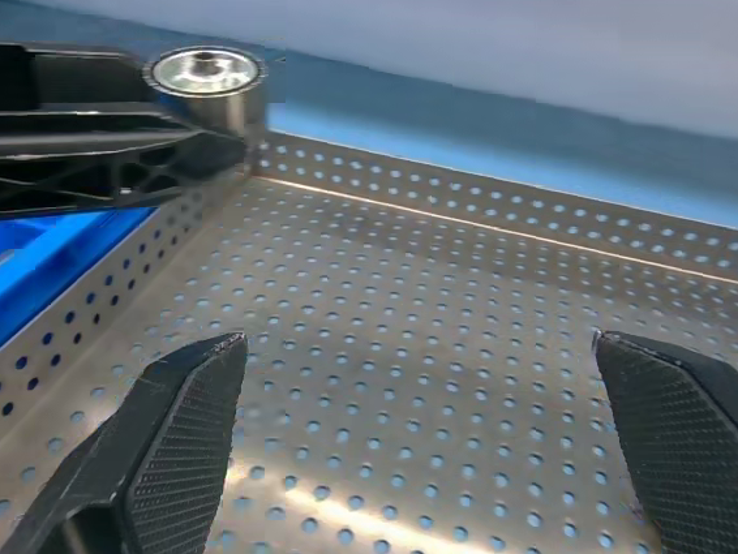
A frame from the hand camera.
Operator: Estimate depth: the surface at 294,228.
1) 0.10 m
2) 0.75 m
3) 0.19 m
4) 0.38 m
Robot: 4
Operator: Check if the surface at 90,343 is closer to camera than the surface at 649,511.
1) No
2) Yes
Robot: 1
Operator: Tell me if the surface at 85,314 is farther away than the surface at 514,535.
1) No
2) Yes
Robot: 2
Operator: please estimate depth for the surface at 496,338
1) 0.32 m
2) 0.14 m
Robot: 1
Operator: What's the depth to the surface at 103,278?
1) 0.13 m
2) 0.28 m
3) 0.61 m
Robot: 2
